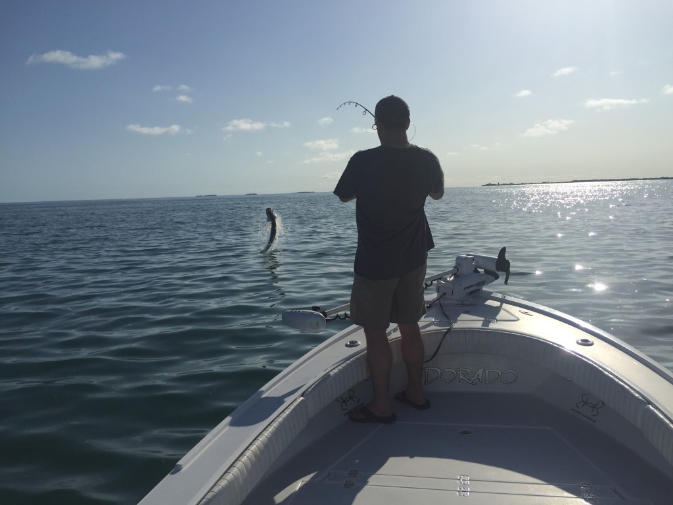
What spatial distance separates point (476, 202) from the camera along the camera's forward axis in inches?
2040

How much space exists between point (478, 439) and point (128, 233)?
2239cm

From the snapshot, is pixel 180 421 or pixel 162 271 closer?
pixel 180 421

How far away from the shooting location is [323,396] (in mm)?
2791

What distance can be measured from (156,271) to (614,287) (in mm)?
9323

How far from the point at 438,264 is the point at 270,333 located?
17.4 feet

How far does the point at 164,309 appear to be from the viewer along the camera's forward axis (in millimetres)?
7375

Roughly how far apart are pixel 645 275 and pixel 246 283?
24.9ft

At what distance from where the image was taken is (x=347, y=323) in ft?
21.6

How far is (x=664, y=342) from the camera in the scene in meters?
5.48

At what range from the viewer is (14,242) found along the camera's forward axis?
19109mm

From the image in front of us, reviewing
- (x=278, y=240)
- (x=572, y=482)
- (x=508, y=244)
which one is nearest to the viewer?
(x=572, y=482)

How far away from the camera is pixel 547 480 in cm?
242

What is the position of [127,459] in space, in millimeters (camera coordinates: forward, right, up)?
(3391, -1504, -1490)

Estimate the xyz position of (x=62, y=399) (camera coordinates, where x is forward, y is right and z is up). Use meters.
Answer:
(4.37, -2.54, -1.36)

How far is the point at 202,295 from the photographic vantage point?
821 centimetres

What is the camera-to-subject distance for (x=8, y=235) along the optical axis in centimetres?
2341

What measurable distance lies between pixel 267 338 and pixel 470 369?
3.08 metres

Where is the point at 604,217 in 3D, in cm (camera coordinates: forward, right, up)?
(2308, 1313, 169)

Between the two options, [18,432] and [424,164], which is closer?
[424,164]

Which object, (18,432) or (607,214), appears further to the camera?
(607,214)

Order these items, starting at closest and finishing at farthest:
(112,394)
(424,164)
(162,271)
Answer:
(424,164) < (112,394) < (162,271)

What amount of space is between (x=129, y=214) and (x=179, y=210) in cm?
846
